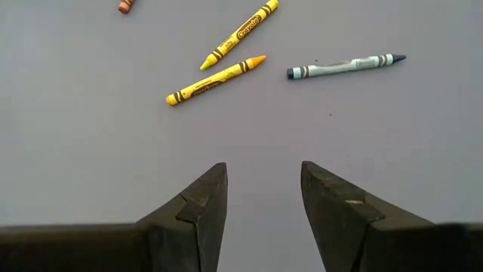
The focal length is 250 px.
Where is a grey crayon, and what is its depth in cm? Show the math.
Position in the image: (345, 66)
Opposite edges: (286, 74), (405, 57)
Size in the image = √((405 − 286)² + (74 − 57)²) = 120 px
Real size ≈ 9.4 cm
Distance from the camera = focal length × real size / size in the image = 250 × 9.4 / 120 = 19.6 cm
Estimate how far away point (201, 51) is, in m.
0.22
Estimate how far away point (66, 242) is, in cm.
3.5
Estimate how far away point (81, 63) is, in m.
0.24
